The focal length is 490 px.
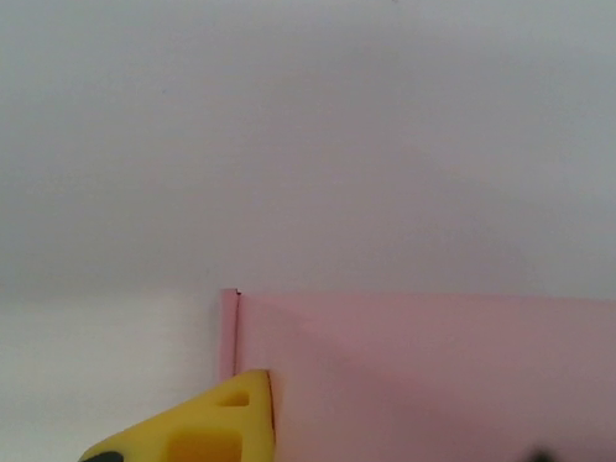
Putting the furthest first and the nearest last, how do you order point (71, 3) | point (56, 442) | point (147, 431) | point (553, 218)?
1. point (553, 218)
2. point (71, 3)
3. point (56, 442)
4. point (147, 431)

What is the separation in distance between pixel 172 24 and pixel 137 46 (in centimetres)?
1.8

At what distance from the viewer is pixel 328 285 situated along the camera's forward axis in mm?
198

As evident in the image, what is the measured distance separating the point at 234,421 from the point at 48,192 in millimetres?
143

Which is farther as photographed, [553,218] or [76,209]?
[553,218]

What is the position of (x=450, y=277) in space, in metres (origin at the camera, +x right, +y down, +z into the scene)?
(0.061, 0.020, 0.213)

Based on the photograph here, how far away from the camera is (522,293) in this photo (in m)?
0.220

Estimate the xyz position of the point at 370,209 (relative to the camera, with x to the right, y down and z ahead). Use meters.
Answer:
(0.026, -0.009, 0.209)

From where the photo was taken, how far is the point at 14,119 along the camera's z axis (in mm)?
179

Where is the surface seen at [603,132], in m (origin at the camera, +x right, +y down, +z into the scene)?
(0.146, -0.049, 0.248)

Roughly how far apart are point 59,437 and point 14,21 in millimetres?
162

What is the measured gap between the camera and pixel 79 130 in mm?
185

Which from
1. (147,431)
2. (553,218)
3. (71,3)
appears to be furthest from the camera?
(553,218)

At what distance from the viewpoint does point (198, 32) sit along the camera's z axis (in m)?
0.205

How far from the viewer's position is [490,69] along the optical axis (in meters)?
0.238

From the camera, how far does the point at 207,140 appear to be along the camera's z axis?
0.197m

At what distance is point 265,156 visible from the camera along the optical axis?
0.202 metres

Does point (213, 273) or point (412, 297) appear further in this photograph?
point (412, 297)

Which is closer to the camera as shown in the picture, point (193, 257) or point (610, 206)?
point (193, 257)

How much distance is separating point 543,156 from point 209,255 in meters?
0.164

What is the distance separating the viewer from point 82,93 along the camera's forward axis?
0.188 meters

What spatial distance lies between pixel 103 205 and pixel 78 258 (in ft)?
0.073

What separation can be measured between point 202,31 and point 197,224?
0.085 meters
